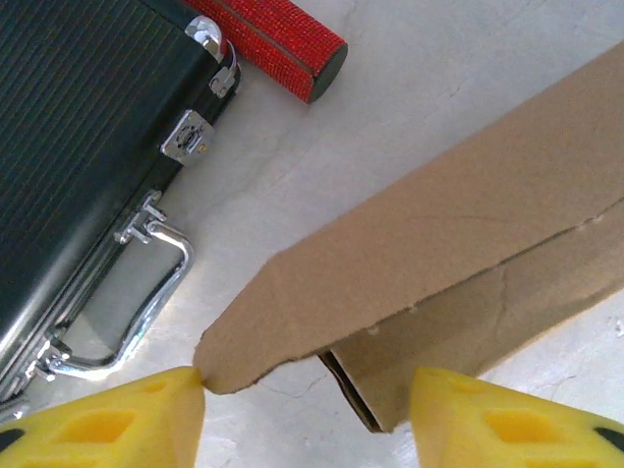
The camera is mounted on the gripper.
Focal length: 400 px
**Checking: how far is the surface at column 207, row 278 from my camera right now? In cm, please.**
I'd say 24.5 cm.

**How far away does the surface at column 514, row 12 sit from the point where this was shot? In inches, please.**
Roughly 9.5 in.

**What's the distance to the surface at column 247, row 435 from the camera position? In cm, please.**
The surface at column 247, row 435 sits about 24.1 cm away.

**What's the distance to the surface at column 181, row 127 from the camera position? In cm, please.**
The depth is 19.8 cm.

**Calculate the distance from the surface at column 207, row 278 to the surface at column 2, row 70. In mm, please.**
Roughly 146 mm in a straight line.

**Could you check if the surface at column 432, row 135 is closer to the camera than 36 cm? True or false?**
True.

